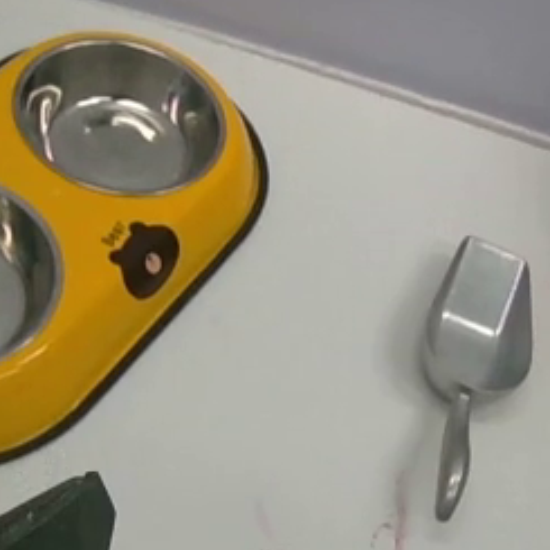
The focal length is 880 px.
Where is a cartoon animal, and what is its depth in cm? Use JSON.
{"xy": [147, 257], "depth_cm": 56.2}
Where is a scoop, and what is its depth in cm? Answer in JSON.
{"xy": [481, 322], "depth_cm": 64.6}
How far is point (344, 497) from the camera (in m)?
0.57
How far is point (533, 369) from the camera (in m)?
0.67
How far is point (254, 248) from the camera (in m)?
0.64
